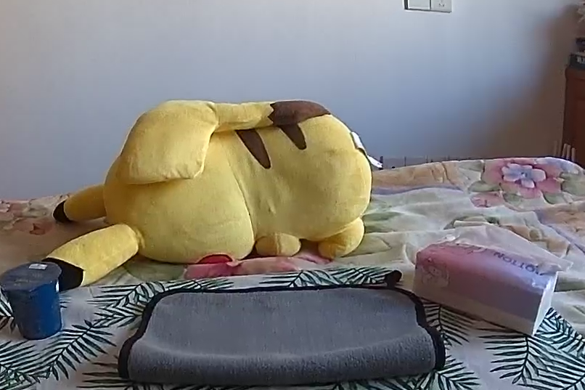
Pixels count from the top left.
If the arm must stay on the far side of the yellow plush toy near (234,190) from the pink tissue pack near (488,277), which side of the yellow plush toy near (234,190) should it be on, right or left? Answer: left
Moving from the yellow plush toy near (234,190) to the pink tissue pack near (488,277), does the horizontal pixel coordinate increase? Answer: yes
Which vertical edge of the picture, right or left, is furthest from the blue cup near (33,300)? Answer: right
